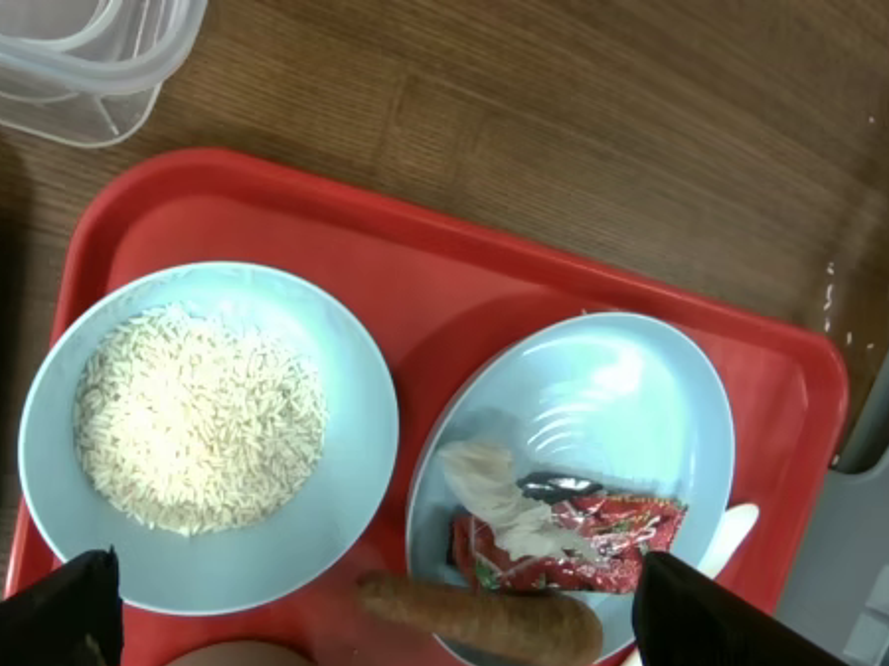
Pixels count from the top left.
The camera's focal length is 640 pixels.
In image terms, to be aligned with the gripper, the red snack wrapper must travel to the left.
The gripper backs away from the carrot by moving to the left.
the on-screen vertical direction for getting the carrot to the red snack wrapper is up
